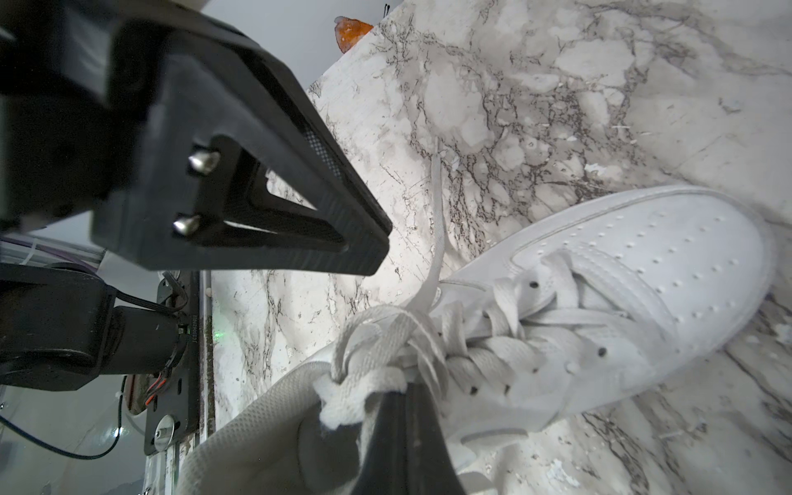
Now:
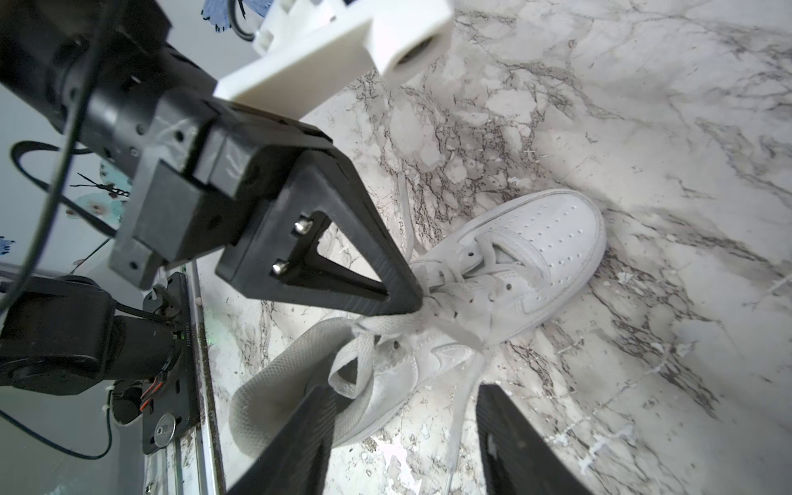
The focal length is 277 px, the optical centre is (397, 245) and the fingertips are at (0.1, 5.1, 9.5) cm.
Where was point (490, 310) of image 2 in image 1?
[565, 386]
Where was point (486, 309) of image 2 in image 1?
[560, 383]
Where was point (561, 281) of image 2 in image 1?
[694, 346]
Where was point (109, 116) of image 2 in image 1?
out of view
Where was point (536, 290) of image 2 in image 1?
[651, 361]
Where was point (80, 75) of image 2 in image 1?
out of view
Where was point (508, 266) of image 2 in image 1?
[599, 313]
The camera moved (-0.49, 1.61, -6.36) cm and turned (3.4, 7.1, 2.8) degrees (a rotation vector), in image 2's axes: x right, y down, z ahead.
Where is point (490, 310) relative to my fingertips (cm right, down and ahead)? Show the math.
In image 1: (565, 386)
Lens distortion: small
With the camera's turn undone = (565, 386) rotated by (-3.4, -7.1, -2.8) degrees = (532, 390)
Disparity in y = 390 - 310 = 80 px
Pixels from centre = 390 - 245 = 145 px
Depth = (focal length × move down - pixels from centre × move ahead) / disparity = (277 × 1.61 - 145 × (-6.36)) / 80 = (445.97 - (-922.2)) / 80 = 1368.17 / 80 = 17.1 cm
Right of the camera ≈ 5.7 cm
Down from the camera ≈ 3.7 cm
Offset = (right, down, depth) - fingertips = (5.7, 3.7, 17.1) - (0.1, 5.1, 9.5) = (5.6, -1.4, 7.6) cm
Between the fingers? no
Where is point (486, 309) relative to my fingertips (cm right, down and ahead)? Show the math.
In image 1: (560, 383)
Lens distortion: small
With the camera's turn undone = (560, 383) rotated by (-3.4, -7.1, -2.8) degrees = (527, 387)
Disparity in y = 387 - 309 = 78 px
Pixels from centre = 387 - 245 = 142 px
Depth = (focal length × move down - pixels from centre × move ahead) / disparity = (277 × 1.61 - 142 × (-6.36)) / 78 = (445.97 - (-903.12)) / 78 = 1349.09 / 78 = 17.3 cm
Right of the camera ≈ 5.6 cm
Down from the camera ≈ 3.7 cm
Offset = (right, down, depth) - fingertips = (5.6, 3.7, 17.3) - (0.1, 5.1, 9.5) = (5.5, -1.4, 7.8) cm
Between the fingers? no
